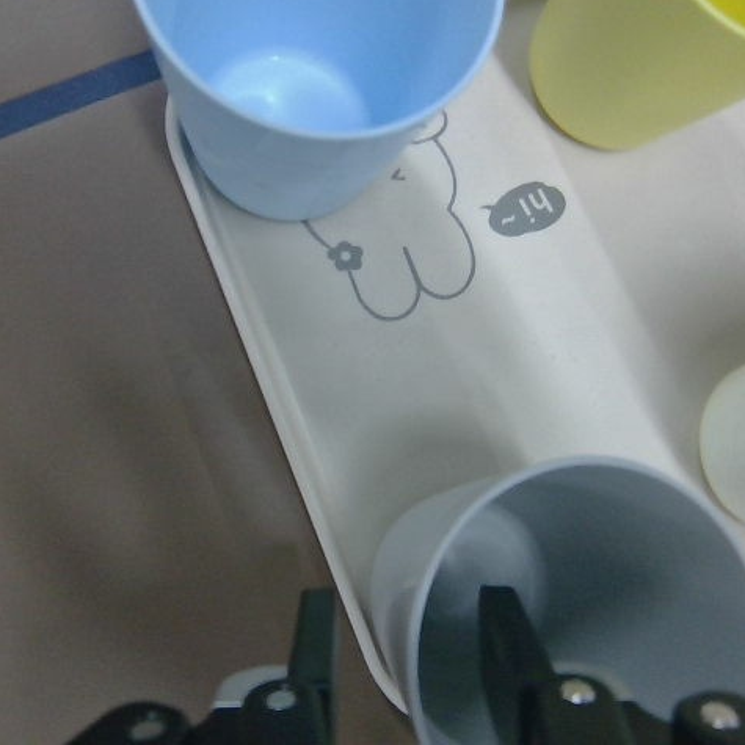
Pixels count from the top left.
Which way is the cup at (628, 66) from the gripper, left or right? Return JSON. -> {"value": "right"}
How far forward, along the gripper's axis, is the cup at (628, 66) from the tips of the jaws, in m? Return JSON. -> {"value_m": 0.047}
